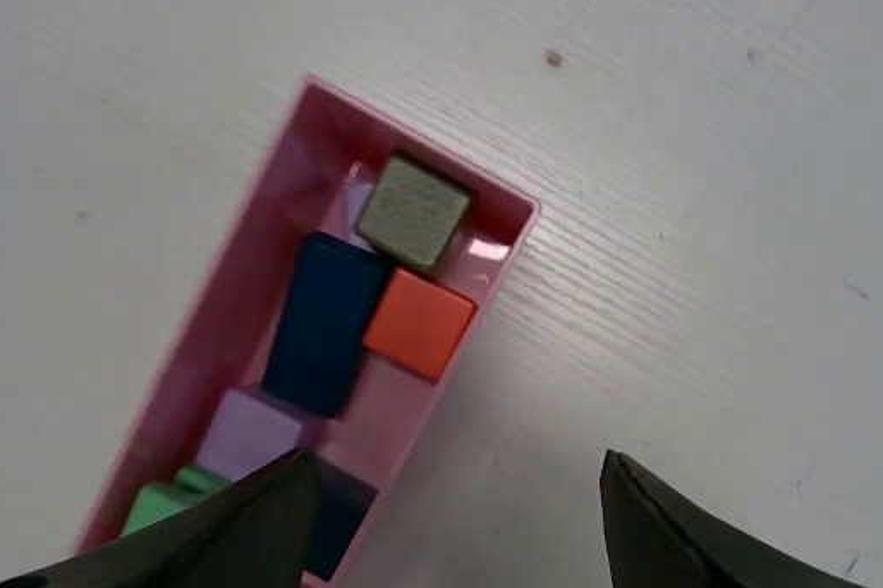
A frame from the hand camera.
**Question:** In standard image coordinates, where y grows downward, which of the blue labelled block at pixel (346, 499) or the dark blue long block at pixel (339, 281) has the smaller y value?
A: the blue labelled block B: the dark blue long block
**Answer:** B

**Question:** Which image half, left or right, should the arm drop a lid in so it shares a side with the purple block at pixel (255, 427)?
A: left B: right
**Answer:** A

